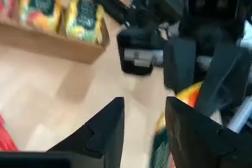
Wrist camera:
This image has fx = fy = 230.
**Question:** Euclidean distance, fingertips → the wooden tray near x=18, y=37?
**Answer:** 28.6 cm

